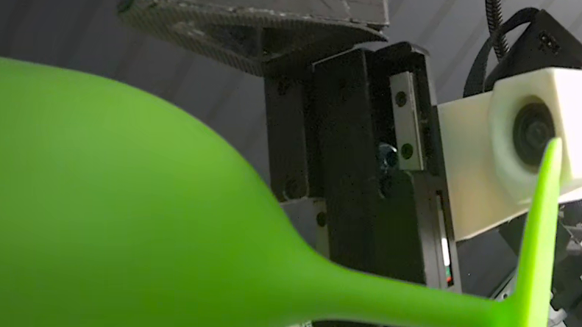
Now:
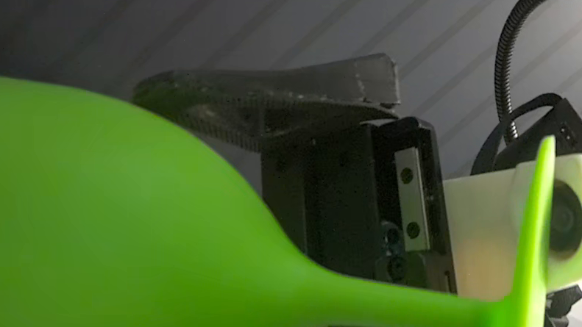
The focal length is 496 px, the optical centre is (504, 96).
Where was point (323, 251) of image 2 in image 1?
moved
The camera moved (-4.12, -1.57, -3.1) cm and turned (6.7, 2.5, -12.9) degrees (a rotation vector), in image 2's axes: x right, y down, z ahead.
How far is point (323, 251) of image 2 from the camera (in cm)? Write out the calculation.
In image 1: it moved, so can't triangulate
Depth ≈ 19.0 cm
